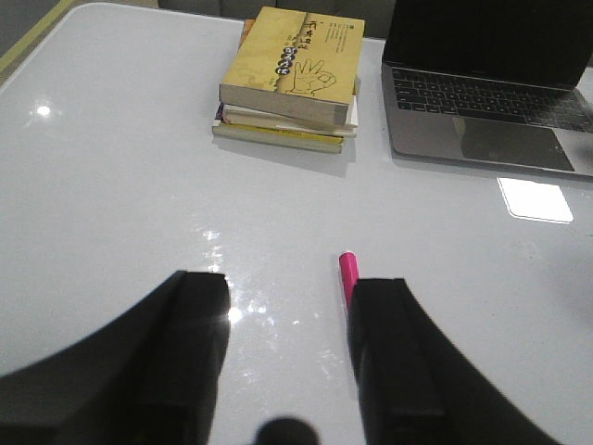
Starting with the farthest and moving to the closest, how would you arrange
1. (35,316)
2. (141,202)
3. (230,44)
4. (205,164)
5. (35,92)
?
(230,44) → (35,92) → (205,164) → (141,202) → (35,316)

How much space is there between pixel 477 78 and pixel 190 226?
0.488 metres

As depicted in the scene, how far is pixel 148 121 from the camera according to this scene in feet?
1.757

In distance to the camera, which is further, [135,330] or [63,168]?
[63,168]

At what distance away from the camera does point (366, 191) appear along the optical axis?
0.497 meters

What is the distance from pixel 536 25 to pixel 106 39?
0.607 metres

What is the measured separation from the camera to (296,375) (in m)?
0.348

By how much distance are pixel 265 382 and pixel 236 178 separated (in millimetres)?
221

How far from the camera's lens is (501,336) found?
1.285 feet

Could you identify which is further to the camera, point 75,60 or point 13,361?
point 75,60

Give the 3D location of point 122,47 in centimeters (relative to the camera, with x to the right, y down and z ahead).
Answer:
(-24.4, -21.6, 64.1)

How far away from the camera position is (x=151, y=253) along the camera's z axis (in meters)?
0.409

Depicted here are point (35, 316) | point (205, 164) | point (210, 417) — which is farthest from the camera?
point (205, 164)

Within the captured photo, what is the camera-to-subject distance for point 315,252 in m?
0.431

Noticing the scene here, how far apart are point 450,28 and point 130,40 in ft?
1.499

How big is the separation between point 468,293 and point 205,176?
285 millimetres

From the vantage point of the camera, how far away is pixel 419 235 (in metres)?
0.461

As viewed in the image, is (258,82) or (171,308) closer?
(171,308)

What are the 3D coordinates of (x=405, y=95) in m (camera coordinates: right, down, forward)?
(0.148, -0.146, 0.625)

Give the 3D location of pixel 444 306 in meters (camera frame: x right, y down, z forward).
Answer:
(0.131, 0.093, 0.407)

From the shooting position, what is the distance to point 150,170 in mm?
482

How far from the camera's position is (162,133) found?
1.724 ft

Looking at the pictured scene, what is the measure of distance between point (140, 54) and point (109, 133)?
0.177 metres
